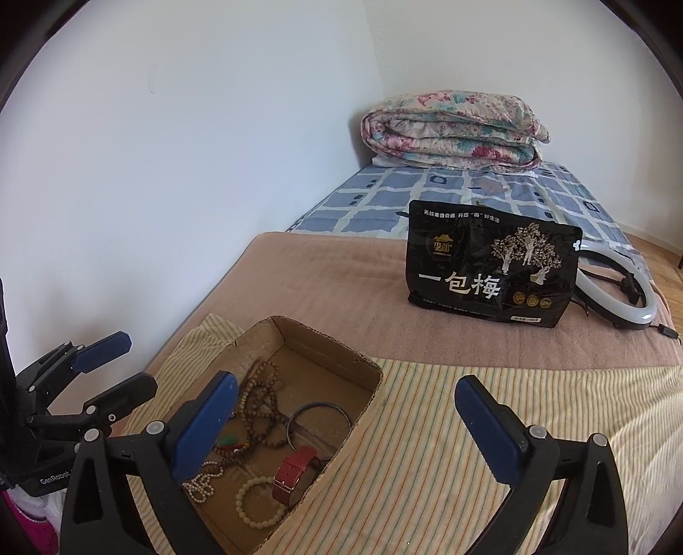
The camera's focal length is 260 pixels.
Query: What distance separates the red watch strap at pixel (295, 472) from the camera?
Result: 17.9 cm.
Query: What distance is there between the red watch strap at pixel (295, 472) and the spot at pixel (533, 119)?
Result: 112.4 cm.
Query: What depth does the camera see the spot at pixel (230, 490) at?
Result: 20.8 cm.
